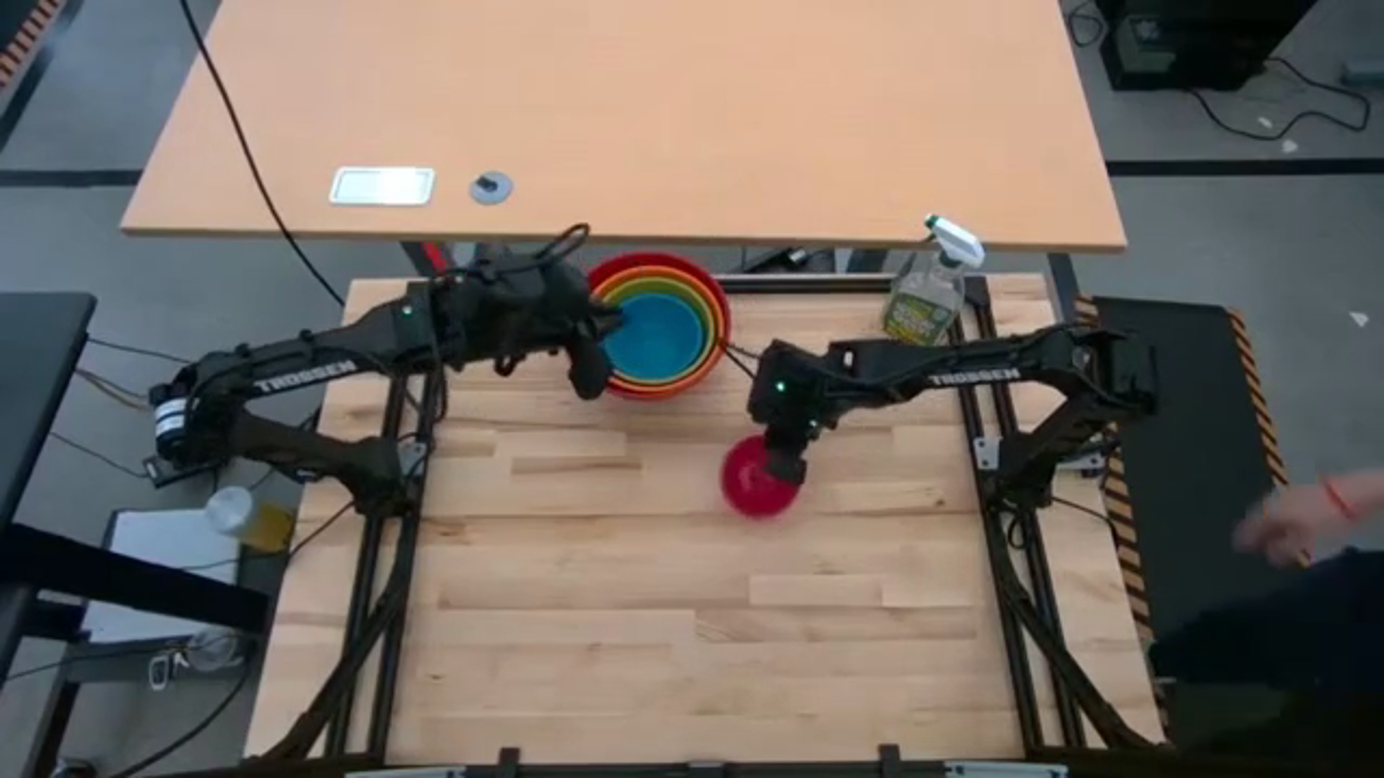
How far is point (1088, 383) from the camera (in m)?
0.670
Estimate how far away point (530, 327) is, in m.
0.736
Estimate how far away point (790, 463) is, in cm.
88.5
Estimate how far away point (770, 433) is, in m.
0.933
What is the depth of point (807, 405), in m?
0.874
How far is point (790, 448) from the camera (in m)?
0.896
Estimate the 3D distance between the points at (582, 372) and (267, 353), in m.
0.305
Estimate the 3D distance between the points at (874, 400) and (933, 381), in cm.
6.6
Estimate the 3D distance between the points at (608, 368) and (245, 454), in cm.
41.2
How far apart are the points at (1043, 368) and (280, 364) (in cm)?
74.0
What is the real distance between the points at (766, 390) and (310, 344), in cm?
52.3
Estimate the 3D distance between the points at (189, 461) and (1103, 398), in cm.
91.1
